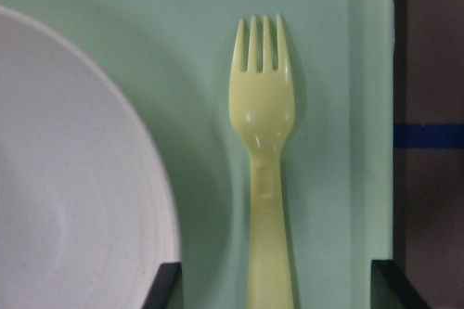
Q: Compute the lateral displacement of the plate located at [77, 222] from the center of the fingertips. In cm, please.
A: Left: 8.7cm.
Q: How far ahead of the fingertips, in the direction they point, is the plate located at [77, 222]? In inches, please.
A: 1.3in.
